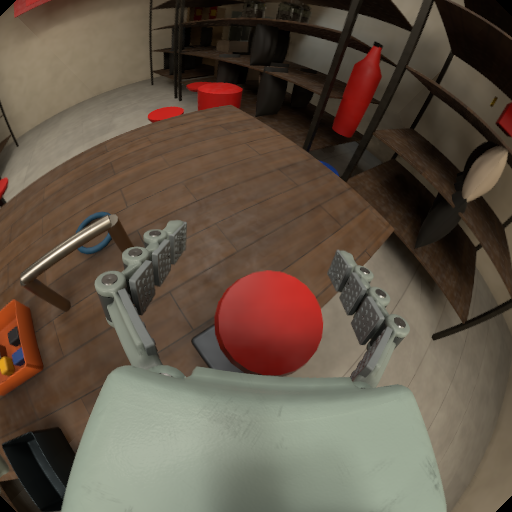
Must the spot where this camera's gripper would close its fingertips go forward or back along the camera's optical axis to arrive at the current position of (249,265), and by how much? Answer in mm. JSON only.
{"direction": "forward", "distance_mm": 291}

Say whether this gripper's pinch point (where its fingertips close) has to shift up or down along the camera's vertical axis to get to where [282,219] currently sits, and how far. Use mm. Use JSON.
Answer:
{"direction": "up", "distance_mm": 87}

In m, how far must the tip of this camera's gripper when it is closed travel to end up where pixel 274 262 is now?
0.31

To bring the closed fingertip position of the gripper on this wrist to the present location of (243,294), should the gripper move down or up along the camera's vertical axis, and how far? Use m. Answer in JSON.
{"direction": "down", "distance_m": 0.022}

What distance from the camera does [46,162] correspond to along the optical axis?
5.273ft

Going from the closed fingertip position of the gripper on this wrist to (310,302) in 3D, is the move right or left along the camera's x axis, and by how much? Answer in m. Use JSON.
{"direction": "right", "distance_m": 0.024}

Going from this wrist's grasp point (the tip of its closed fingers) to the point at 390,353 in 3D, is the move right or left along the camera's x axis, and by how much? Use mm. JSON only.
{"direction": "right", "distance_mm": 58}

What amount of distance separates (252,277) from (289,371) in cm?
4.9

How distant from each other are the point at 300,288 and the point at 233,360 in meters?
0.05

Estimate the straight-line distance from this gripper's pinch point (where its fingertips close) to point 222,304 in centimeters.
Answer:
6.3

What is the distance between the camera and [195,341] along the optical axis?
0.960 feet

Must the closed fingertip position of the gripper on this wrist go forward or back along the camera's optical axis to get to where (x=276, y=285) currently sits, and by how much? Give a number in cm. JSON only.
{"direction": "back", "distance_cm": 4.5}

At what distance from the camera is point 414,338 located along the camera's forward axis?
3.976 feet

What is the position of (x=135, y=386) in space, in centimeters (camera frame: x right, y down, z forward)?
(-2.5, 2.7, 3.2)

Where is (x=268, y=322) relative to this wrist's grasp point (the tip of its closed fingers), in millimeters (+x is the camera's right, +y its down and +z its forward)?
(2, 34, -56)

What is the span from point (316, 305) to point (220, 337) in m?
0.05

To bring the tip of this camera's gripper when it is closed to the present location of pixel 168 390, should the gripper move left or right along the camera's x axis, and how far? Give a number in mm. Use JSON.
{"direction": "left", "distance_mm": 22}

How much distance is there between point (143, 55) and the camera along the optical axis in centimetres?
286.8

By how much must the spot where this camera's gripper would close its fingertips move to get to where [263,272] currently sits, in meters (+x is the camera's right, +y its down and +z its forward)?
(0.000, 0.012, -0.043)

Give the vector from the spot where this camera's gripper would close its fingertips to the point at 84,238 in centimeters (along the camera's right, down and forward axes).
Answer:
(-27.1, -2.4, 10.3)
